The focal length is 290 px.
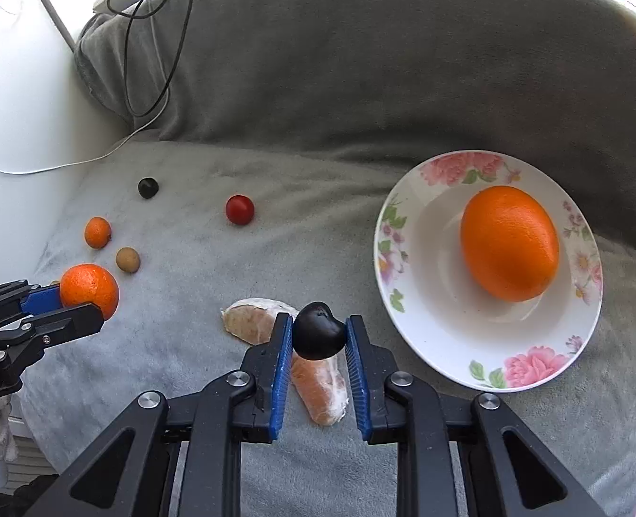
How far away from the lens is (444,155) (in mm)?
202

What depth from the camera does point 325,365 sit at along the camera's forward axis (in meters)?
0.168

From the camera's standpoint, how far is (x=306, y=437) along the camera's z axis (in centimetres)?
16.5

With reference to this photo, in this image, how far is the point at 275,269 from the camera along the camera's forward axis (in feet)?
0.734

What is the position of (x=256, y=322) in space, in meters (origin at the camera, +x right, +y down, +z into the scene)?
(-0.041, 0.043, 0.191)

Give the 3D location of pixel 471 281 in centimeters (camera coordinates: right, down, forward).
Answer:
(10.8, 1.7, 18.6)

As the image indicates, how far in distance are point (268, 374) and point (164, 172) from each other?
1.029 ft

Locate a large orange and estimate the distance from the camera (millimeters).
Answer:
(509,249), 140 millimeters

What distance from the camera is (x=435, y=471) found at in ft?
0.152

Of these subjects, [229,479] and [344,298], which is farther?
[344,298]

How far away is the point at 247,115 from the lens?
28.8 cm

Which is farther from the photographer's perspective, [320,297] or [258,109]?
[258,109]

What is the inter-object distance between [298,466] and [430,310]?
0.441 ft

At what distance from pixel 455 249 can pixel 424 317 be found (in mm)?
63

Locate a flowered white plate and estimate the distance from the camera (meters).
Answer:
(414, 324), 0.161 meters

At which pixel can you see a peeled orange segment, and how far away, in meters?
(321, 389), 0.162 meters

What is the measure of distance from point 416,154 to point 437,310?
0.477 feet

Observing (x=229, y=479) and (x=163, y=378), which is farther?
(x=163, y=378)

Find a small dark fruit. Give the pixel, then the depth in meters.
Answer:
(317,337), 0.113 meters

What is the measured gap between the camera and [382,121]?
9.09 inches

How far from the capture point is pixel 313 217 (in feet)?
0.772
